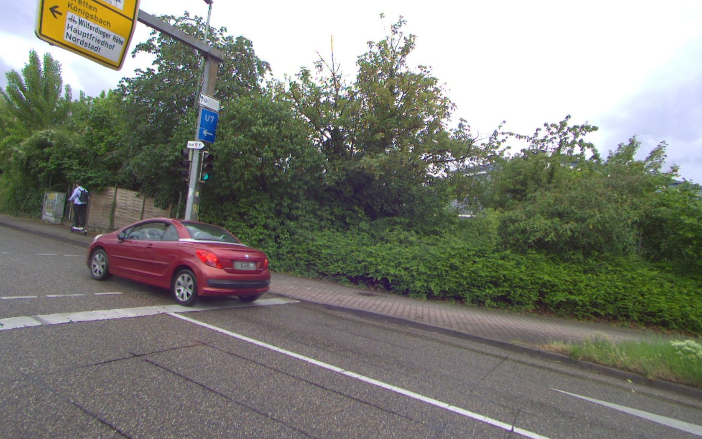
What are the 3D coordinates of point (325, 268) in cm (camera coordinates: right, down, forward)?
(-76, 144, 1258)

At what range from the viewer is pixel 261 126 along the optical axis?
11667 mm

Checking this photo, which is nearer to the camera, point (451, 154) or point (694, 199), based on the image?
point (694, 199)

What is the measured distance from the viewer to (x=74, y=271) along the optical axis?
8967 millimetres

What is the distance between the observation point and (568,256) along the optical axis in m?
11.4

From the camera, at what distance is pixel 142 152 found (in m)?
14.2

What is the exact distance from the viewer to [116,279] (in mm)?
7925

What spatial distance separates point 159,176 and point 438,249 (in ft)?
35.7

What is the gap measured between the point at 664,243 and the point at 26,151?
2387 centimetres

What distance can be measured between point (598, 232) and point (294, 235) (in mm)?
9111

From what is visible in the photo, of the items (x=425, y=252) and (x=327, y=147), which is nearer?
(x=425, y=252)

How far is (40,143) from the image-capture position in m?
18.9

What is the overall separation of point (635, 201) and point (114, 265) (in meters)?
14.1

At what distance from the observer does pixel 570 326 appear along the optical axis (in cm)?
991

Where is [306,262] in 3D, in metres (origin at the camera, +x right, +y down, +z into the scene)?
(-1.38, 1.29, 12.95)

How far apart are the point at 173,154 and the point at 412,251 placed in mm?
8177

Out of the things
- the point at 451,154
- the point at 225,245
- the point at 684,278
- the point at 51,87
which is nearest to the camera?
the point at 225,245

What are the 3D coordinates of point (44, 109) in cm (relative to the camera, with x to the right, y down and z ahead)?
(-1479, -509, 2064)

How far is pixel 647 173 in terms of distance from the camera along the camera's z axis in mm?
13355

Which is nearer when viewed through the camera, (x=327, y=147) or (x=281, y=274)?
(x=281, y=274)

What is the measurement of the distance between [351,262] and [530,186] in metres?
7.26

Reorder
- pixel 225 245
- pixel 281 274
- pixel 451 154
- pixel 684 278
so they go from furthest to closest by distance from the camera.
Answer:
pixel 451 154 → pixel 684 278 → pixel 281 274 → pixel 225 245

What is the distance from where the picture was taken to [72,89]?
21.9 meters
